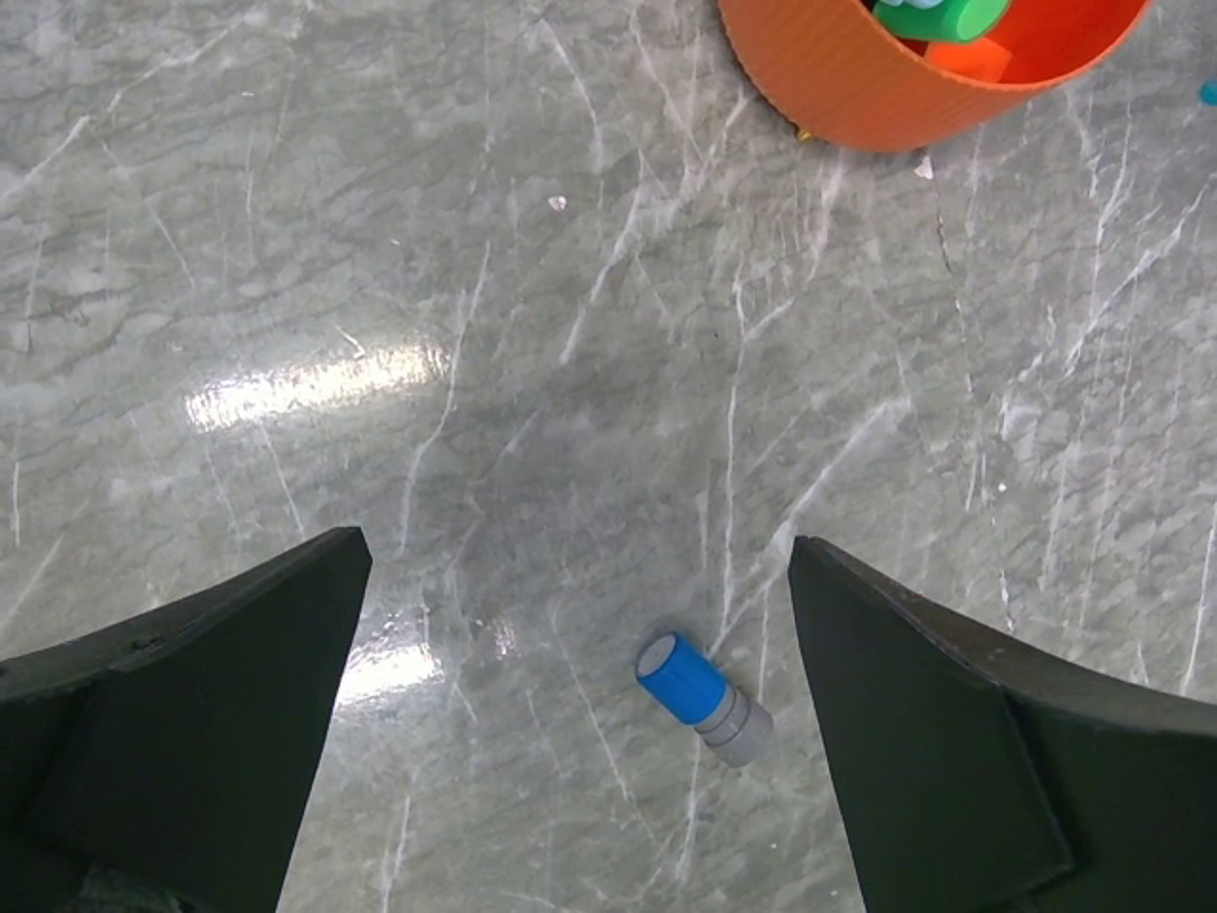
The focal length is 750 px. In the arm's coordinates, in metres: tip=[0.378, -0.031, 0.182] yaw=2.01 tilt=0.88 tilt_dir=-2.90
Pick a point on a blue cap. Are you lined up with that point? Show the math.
Blue cap: pixel (677, 676)
Where the gripper would land if lowered straight down: (501, 490)
Error right in the picture ≈ 0.071 m
Error up in the picture ≈ -0.077 m
Picture right, in the arm's axes = (cos(yaw), sin(yaw)) = (cos(2.01), sin(2.01)) = (-0.425, 0.905)
Picture up, in the arm's axes = (-sin(yaw), cos(yaw)) = (-0.905, -0.425)
Move = error right × picture right + error up × picture up = 0.071 × (-0.425, 0.905) + (-0.077) × (-0.905, -0.425) = (0.040, 0.097) m
Goal = tip + move = (0.378, -0.031) + (0.040, 0.097) = (0.418, 0.066) m
Length of the move = √(0.040² + 0.097²) = 0.105 m
Lined up (within 0.02 m)? 0.105 ≥ 0.02, so no
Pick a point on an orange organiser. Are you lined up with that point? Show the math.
Orange organiser: pixel (826, 65)
Where the gripper would land if lowered straight down: (501, 490)
Error right in the picture ≈ 0.108 m
Error up in the picture ≈ 0.158 m
Picture right, in the arm's axes = (cos(yaw), sin(yaw)) = (cos(2.01), sin(2.01)) = (-0.425, 0.905)
Picture up, in the arm's axes = (-sin(yaw), cos(yaw)) = (-0.905, -0.425)
Move = error right × picture right + error up × picture up = 0.108 × (-0.425, 0.905) + 0.158 × (-0.905, -0.425) = (-0.189, 0.031) m
Goal = tip + move = (0.378, -0.031) + (-0.189, 0.031) = (0.189, 0.000) m
Length of the move = √((-0.189)² + 0.031²) = 0.192 m
Lined up (within 0.02 m)? 0.192 ≥ 0.02, so no
